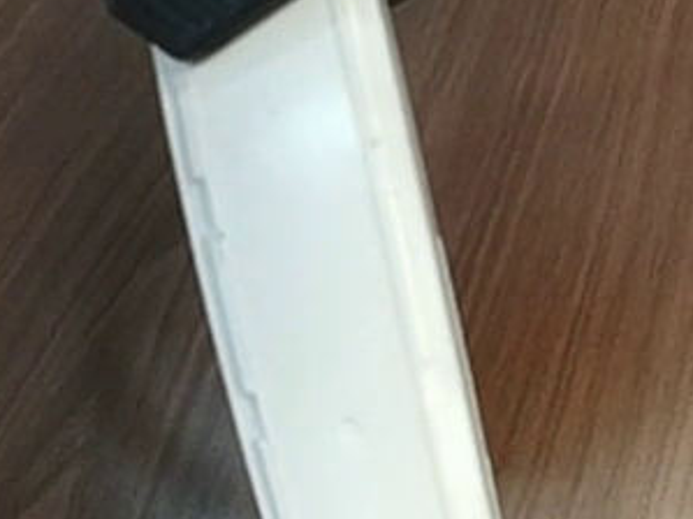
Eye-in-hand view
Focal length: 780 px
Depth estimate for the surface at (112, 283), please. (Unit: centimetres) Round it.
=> about 24 centimetres
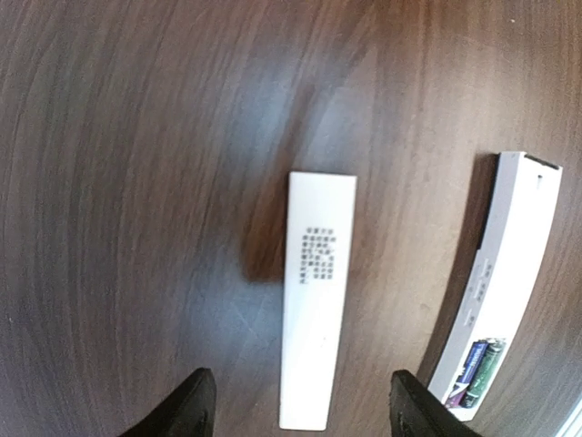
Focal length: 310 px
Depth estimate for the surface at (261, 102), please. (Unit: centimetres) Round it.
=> about 13 centimetres
